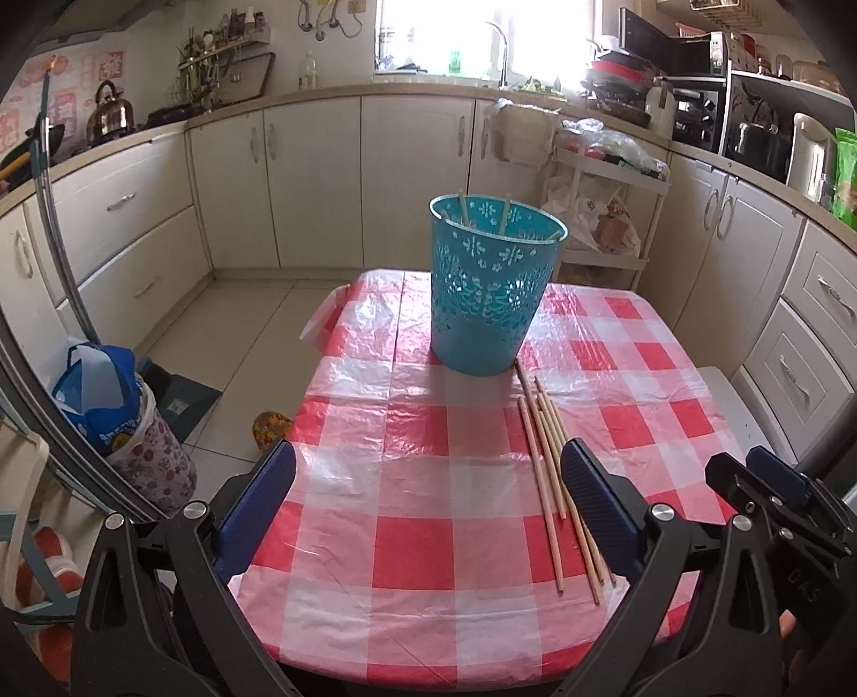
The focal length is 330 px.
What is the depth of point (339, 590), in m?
0.169
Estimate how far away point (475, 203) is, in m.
0.333
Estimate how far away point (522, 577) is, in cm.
18.3
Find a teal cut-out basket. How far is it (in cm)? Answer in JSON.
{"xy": [489, 281], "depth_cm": 26.3}
